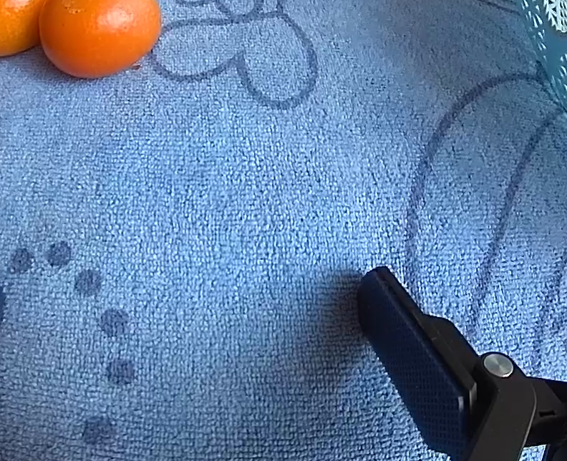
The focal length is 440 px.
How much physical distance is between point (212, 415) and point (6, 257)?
7.0 centimetres

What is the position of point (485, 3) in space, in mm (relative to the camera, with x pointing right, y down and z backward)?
(112, -108, -190)

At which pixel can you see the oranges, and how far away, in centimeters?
[100, 23], 11.4 centimeters

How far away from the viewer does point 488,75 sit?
165mm

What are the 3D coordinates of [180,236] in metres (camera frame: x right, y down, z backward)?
(-0.028, 0.002, -0.117)

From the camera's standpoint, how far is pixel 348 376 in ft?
0.354

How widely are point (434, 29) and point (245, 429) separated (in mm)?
168

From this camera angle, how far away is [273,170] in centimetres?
13.0

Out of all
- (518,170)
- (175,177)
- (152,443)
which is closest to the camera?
(152,443)

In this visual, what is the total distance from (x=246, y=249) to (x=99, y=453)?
65 mm

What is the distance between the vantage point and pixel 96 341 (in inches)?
3.97

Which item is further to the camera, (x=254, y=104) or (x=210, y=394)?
(x=254, y=104)

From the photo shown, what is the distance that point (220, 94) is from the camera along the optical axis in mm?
138

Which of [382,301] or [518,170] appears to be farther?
[518,170]

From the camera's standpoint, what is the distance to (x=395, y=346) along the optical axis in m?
0.097

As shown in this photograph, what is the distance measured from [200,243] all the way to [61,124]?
6.1 cm

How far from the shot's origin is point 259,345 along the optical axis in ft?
0.354

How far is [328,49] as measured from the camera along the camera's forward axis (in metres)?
0.154
